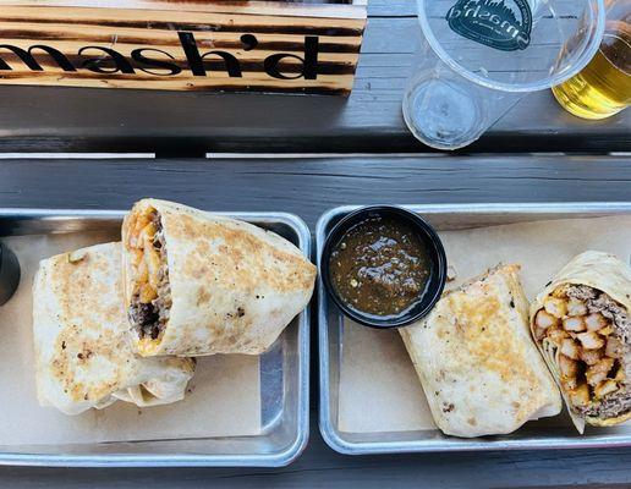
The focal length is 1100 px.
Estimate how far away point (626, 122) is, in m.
0.71
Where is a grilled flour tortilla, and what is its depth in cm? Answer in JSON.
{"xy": [208, 283], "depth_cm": 59.3}
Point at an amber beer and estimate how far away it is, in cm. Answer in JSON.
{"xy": [603, 72], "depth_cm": 66.4}
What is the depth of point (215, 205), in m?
0.69
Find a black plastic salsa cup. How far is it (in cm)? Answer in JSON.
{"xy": [424, 240], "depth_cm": 64.2}
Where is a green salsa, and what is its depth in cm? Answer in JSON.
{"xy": [380, 267], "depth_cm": 63.9}
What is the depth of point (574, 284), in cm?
63.5
